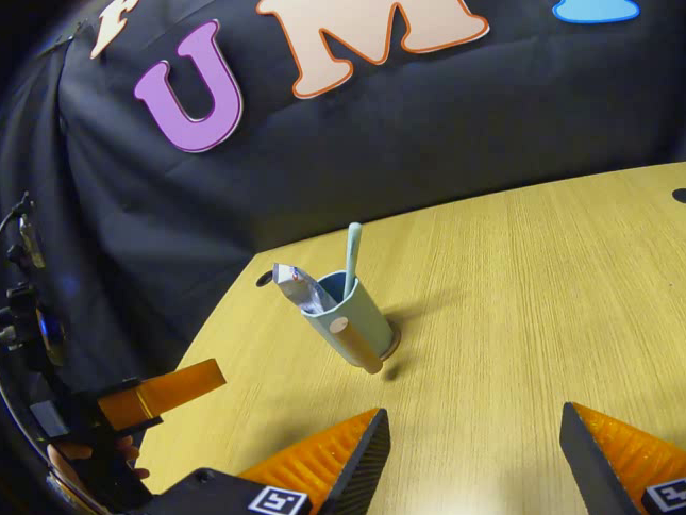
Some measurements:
the point at x=210, y=177 range from camera: 742mm.
the point at x=633, y=145 to the point at x=394, y=417 straight line: 636mm.
the point at x=394, y=417 z distance from camera: 317mm.
the point at x=484, y=387 camera depth: 285mm.
nearest to cam (the point at x=557, y=492|the point at x=633, y=145): The point at x=557, y=492.
the point at x=552, y=37 z distance from camera: 370mm.
